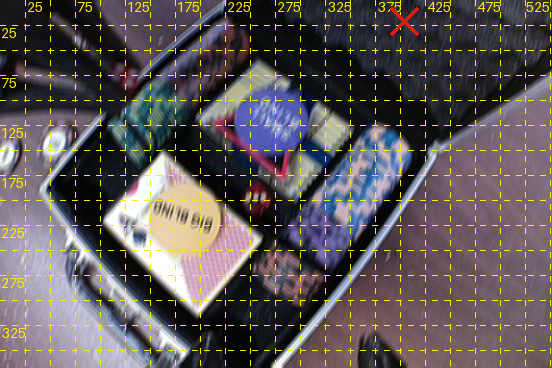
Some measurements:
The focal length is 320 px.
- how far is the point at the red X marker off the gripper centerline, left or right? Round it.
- About 2 in to the right.
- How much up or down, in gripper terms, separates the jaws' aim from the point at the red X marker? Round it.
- That's 4 in up, gripper frame.
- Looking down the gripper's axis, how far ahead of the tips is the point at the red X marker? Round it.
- The point at the red X marker is 4 in ahead.
